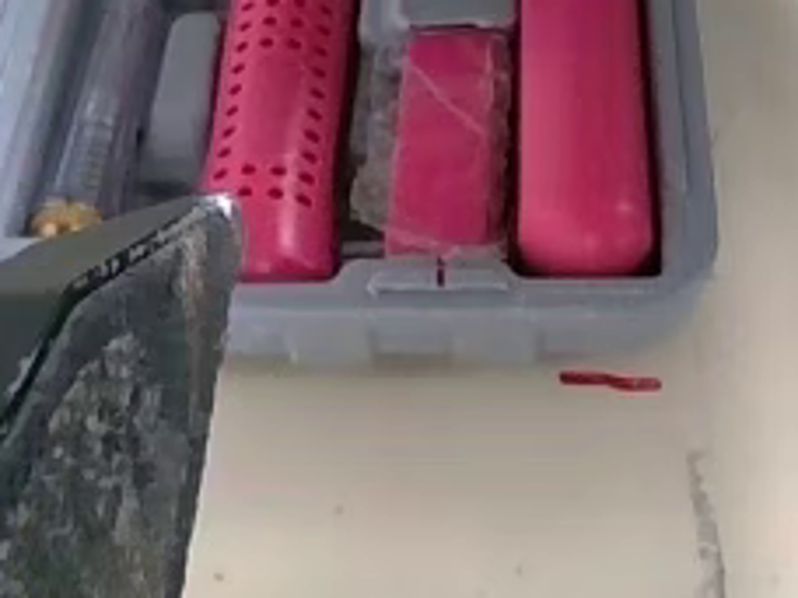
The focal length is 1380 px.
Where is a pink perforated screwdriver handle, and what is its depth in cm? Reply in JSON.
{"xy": [285, 64], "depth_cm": 22.9}
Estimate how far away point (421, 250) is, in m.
0.208
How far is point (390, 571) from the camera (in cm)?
18.9
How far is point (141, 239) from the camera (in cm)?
8.5
